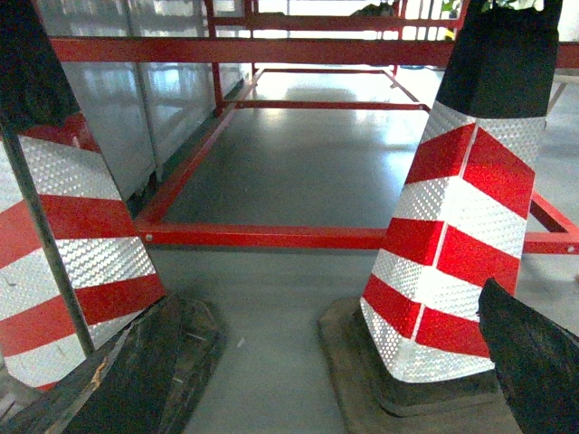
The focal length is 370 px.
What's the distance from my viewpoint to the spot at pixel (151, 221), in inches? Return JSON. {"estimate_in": 36.6}
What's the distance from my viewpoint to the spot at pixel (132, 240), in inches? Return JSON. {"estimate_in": 22.0}
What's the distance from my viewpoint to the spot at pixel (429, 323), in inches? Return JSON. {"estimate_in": 20.8}
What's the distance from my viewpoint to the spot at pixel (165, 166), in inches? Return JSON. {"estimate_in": 57.8}
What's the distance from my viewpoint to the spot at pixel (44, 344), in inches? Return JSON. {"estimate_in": 18.7}
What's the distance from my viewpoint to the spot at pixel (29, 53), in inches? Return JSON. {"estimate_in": 15.4}
